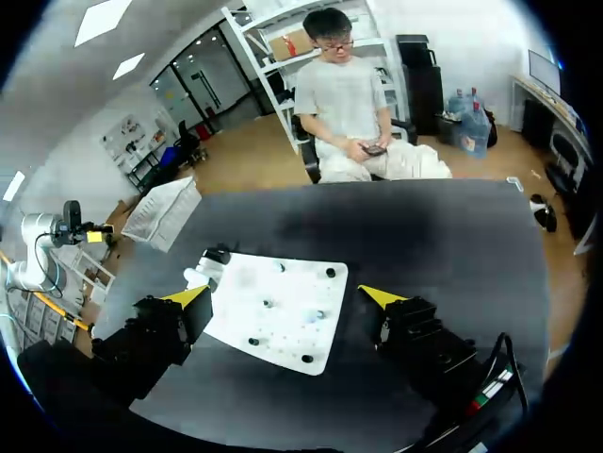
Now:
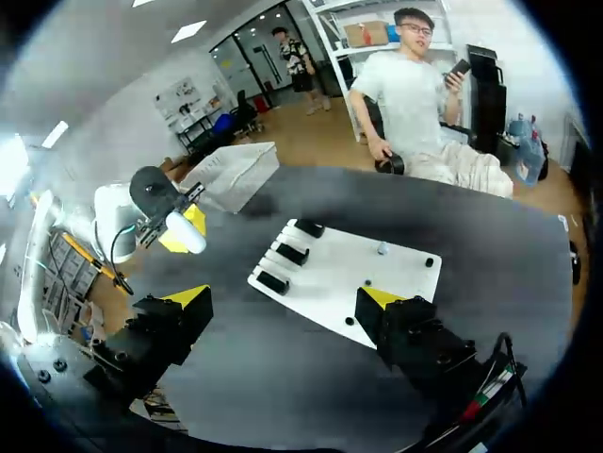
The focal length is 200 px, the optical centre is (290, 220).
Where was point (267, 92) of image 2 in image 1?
[208, 119]
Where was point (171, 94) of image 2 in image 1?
[117, 133]
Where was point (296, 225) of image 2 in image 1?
[206, 254]
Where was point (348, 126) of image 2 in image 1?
[286, 140]
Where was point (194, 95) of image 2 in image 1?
[139, 132]
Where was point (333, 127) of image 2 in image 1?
[273, 144]
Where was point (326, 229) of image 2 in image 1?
[234, 255]
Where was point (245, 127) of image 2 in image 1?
[189, 158]
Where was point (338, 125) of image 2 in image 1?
[278, 141]
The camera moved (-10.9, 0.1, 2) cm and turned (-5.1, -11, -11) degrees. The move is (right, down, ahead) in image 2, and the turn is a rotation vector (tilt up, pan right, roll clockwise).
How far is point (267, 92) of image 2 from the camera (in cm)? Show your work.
In image 1: (208, 119)
Lens distortion: too large to triangulate
Estimated depth ≈ 391.1 cm
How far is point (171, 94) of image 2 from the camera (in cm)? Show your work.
In image 1: (117, 133)
Lens distortion: too large to triangulate
Estimated depth ≈ 318.8 cm
